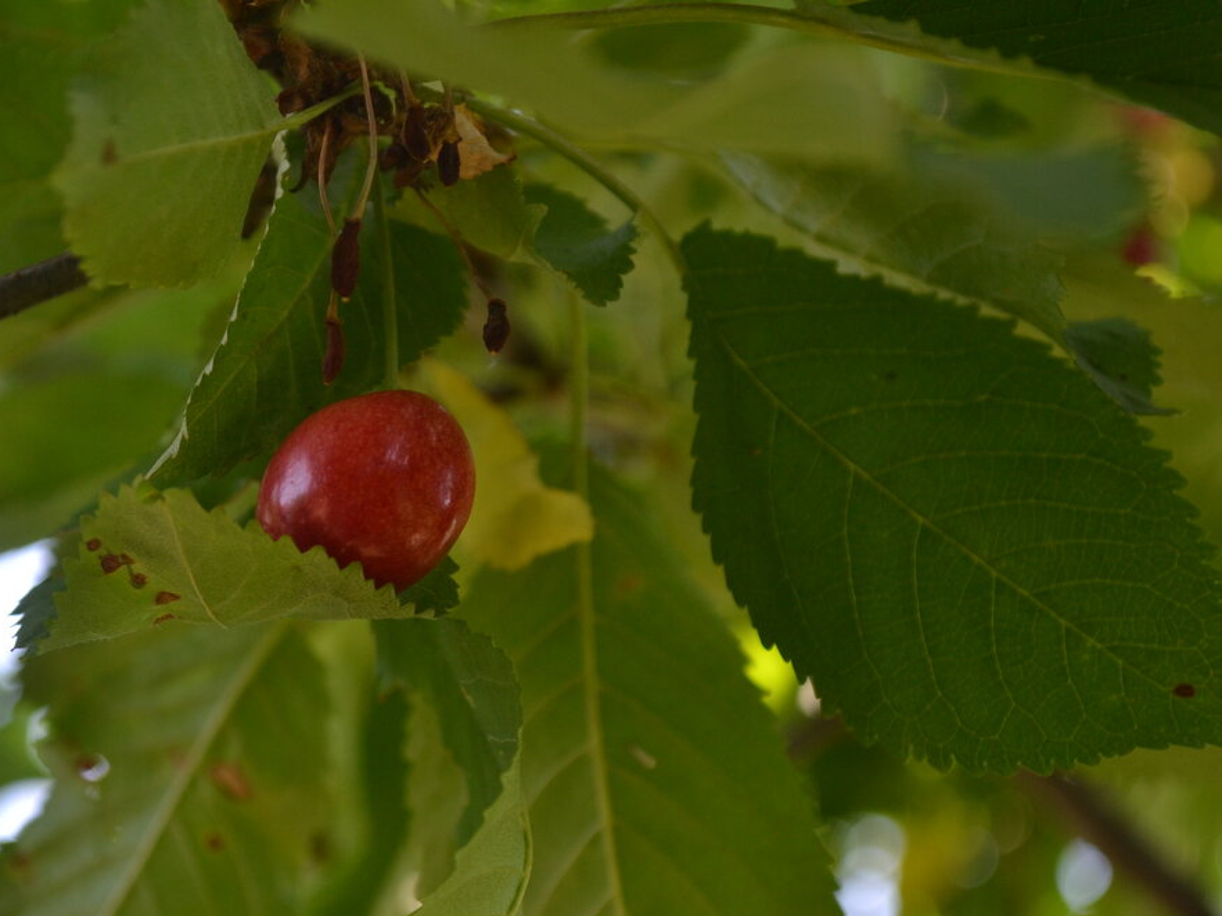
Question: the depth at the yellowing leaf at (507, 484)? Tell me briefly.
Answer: 25.9 centimeters from the camera.

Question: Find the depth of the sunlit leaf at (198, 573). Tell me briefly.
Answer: About 19.0 centimeters.

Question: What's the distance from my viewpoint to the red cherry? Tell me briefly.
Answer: That's 20.1 centimeters.

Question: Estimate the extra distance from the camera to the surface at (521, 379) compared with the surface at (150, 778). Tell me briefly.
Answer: Approximately 4.8 centimeters.

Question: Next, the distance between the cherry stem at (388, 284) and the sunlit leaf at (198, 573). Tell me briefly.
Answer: Roughly 4.8 centimeters in a straight line.

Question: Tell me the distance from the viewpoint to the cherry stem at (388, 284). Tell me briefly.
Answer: Maybe 22.4 centimeters.

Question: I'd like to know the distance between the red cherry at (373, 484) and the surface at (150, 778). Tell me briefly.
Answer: ~9.6 centimeters

